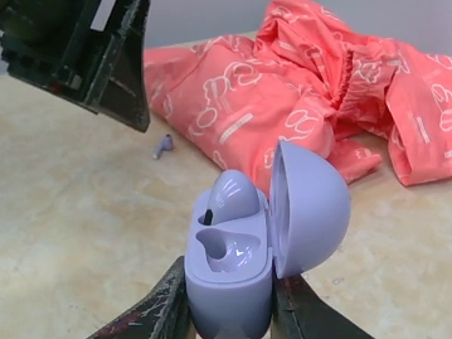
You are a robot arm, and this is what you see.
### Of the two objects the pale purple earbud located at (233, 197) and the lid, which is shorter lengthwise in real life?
The pale purple earbud.

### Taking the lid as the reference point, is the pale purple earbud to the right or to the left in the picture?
Left.

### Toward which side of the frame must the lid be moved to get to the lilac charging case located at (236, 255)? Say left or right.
Left.

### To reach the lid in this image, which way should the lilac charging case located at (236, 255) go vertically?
Up.

